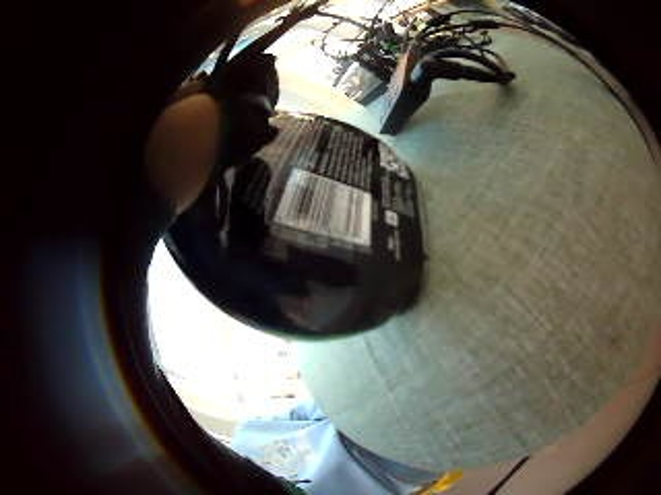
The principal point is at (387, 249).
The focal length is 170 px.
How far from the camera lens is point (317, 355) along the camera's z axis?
199 mm

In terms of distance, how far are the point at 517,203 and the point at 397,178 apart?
0.225ft

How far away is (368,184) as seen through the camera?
0.079 meters

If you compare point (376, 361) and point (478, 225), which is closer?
point (478, 225)

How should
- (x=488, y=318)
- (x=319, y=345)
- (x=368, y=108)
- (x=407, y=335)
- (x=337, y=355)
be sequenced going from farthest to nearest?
1. (x=368, y=108)
2. (x=319, y=345)
3. (x=337, y=355)
4. (x=407, y=335)
5. (x=488, y=318)

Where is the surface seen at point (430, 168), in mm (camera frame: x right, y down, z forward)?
(31, -58, 109)

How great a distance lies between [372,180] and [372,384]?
0.469 ft

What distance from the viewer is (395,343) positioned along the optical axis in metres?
0.098

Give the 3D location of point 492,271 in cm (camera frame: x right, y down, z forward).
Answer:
(4.6, 0.9, 6.4)

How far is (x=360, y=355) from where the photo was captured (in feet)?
0.404

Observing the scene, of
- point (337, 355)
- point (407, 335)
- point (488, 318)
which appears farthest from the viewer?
point (337, 355)

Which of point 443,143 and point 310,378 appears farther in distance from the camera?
point 310,378

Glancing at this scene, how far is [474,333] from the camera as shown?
64mm

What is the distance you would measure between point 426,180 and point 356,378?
0.174 metres

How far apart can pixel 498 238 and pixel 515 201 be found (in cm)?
2.0

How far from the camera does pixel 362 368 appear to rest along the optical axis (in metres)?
0.117

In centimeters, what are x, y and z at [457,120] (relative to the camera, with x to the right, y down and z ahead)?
(5.1, -9.5, 9.3)

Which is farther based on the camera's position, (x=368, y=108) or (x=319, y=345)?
(x=368, y=108)

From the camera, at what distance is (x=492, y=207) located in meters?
0.070

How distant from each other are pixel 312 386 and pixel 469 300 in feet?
0.982

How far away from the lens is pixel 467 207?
82mm

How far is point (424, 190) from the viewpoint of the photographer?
0.357 feet

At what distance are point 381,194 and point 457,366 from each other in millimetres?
93
